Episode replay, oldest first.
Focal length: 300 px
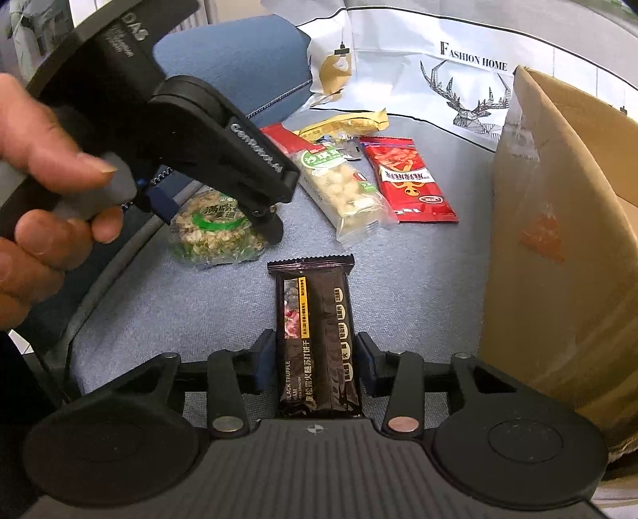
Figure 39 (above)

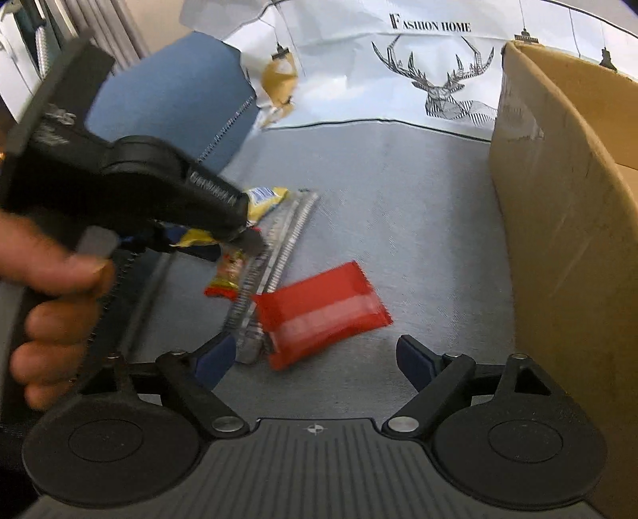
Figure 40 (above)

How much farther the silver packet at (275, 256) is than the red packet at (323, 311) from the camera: 8.0 cm.
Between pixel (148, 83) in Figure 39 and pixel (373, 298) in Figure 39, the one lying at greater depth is pixel (373, 298) in Figure 39.
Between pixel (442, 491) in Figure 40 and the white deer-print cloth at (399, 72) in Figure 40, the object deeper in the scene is the white deer-print cloth at (399, 72) in Figure 40.
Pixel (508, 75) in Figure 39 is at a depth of 35.6 cm.
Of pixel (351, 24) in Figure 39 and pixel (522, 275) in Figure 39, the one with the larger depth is pixel (351, 24) in Figure 39.
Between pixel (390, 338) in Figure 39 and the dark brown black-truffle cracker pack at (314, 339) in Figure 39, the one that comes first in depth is the dark brown black-truffle cracker pack at (314, 339) in Figure 39.
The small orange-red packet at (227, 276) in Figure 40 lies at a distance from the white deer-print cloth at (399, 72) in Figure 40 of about 38.6 cm.
